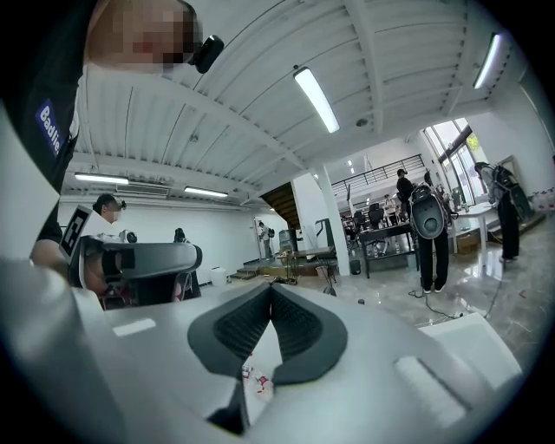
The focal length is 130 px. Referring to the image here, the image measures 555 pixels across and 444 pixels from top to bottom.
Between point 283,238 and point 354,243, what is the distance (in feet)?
9.757

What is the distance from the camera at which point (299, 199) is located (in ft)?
12.060

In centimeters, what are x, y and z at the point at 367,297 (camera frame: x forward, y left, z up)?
(151.8, -131.8, -114.3)

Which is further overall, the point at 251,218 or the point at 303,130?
the point at 251,218

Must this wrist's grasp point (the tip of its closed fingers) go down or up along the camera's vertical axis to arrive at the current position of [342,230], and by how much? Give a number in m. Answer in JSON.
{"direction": "down", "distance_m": 0.189}

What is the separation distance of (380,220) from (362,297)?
85.34 inches

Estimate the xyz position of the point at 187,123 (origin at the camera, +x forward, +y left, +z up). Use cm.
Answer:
(144.9, 130.2, 140.7)

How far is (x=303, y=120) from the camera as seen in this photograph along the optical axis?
75.85 inches

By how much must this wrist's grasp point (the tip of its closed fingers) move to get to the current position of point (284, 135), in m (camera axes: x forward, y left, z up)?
(2.138, -0.164, 1.643)

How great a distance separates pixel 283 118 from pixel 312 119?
0.528 m

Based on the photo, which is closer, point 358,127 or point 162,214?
point 358,127

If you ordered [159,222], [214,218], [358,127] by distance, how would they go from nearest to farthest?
1. [358,127]
2. [159,222]
3. [214,218]

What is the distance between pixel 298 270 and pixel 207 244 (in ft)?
10.394

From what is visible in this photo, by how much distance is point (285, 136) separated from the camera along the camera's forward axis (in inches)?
89.45

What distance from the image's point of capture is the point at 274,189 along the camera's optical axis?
4.576m

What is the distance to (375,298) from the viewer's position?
55.42 inches

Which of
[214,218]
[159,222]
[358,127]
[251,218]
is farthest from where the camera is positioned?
[251,218]

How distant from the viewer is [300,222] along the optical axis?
3.532 meters

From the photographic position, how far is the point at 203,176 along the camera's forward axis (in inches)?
112.03

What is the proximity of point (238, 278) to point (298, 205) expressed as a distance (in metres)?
3.168

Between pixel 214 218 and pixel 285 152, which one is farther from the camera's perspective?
pixel 214 218

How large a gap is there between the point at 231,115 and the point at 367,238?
3009 mm

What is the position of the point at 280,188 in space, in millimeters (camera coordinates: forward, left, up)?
(4494, -137, 1074)

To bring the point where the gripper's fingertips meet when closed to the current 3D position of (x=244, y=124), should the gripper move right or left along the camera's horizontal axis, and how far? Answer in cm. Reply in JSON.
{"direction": "left", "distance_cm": 48.0}

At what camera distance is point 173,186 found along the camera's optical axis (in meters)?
2.860

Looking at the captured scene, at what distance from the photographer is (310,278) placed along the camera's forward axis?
9.532 feet

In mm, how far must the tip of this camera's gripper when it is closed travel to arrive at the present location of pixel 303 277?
3413
